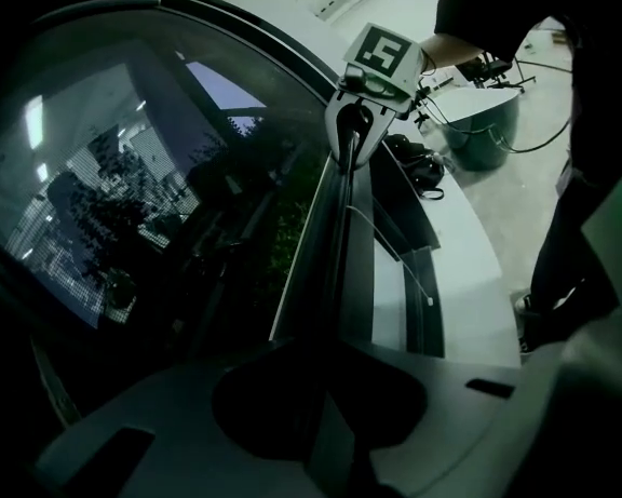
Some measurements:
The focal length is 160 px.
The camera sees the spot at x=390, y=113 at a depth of 171 mm.
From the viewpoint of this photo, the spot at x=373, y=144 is 201 mm away.
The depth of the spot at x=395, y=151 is 846 mm.
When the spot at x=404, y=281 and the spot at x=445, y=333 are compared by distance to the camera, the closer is the spot at x=445, y=333.
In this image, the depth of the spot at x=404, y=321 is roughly 627 mm.
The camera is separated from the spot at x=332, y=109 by 197 mm.
